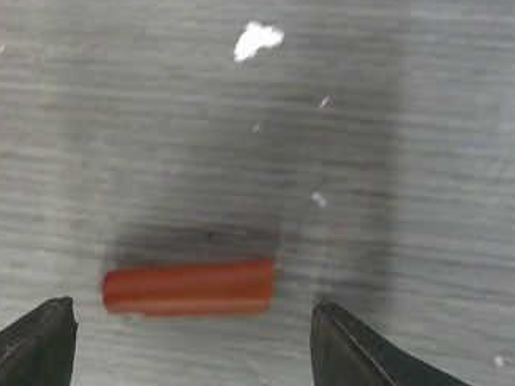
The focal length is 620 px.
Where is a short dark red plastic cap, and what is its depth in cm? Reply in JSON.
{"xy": [187, 287], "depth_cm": 14.9}
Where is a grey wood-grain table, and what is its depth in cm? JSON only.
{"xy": [462, 92], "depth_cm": 12.7}
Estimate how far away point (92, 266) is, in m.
0.160
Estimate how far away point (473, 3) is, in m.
0.121
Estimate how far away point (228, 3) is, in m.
0.131
